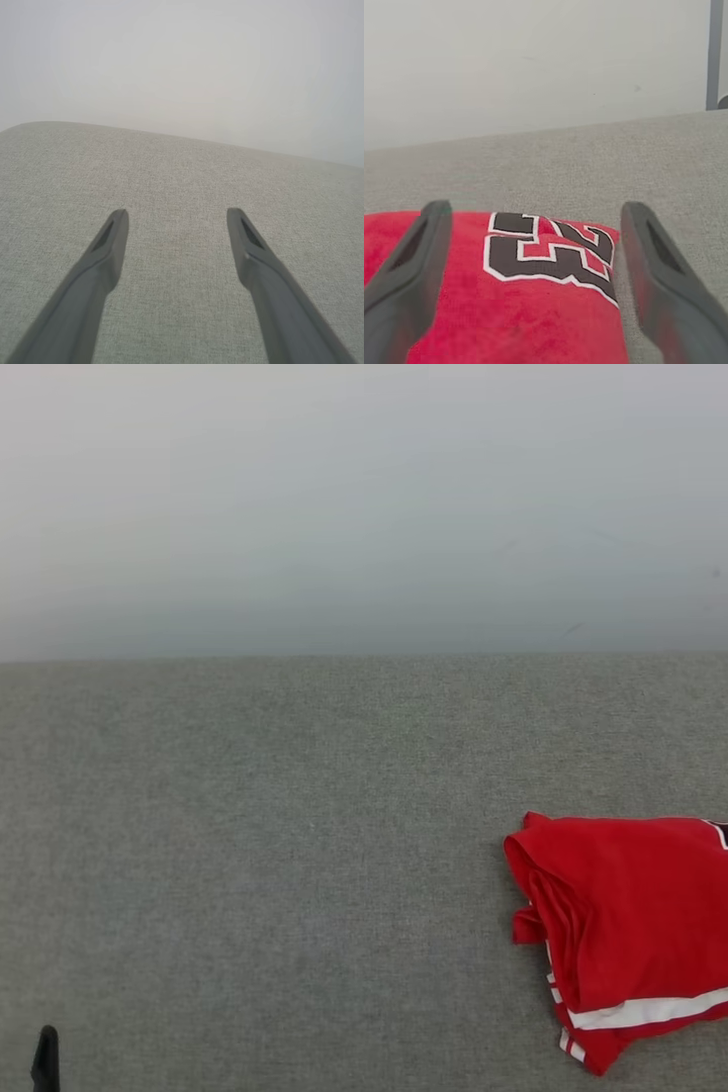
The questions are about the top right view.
Less than 9 cm from the camera: is that where the garment at pixel (x=514, y=314) is? Answer: no
By what amount is pixel (x=511, y=166) deeper than pixel (x=578, y=214)? Answer: 7.6 cm
i need the depth for pixel (x=710, y=99) Answer: 66.2 cm
Answer this for the image: pixel (x=446, y=180) closer to the camera than pixel (x=500, y=219)? Answer: no
